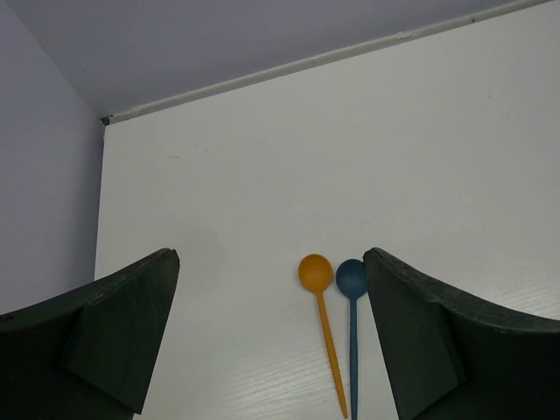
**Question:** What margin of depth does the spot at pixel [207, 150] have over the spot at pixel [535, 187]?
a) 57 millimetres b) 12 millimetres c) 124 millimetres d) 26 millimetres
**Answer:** c)

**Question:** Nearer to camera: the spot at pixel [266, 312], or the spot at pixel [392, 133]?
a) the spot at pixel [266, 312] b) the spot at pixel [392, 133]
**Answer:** a)

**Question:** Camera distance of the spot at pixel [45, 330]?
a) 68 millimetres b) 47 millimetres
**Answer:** a)

